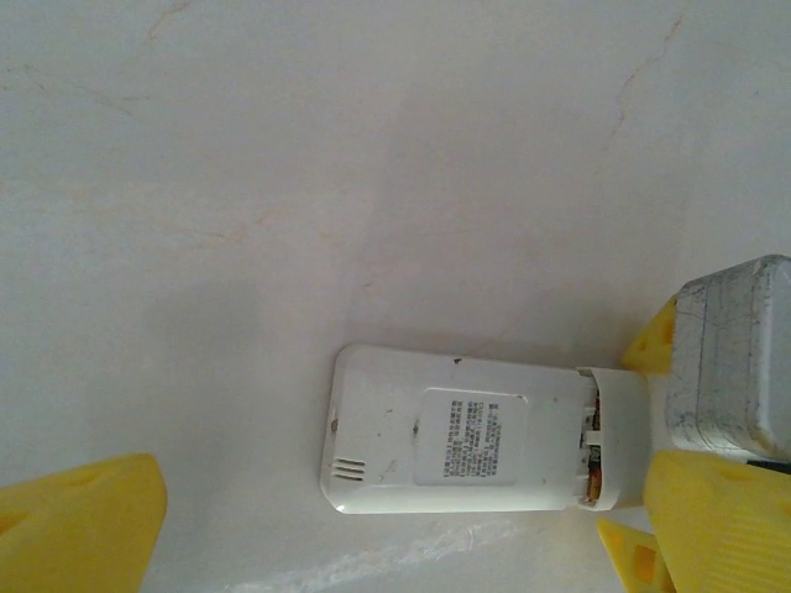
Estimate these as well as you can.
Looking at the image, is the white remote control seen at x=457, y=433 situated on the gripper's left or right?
right
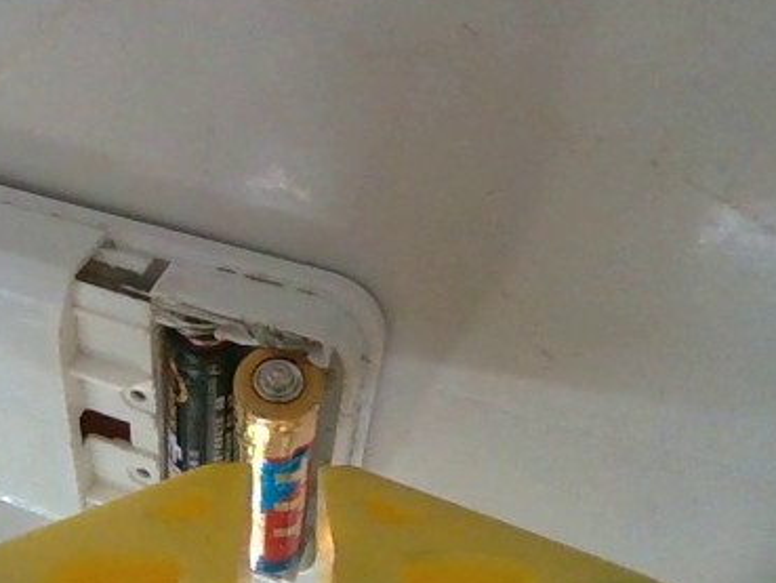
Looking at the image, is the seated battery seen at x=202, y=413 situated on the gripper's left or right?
left
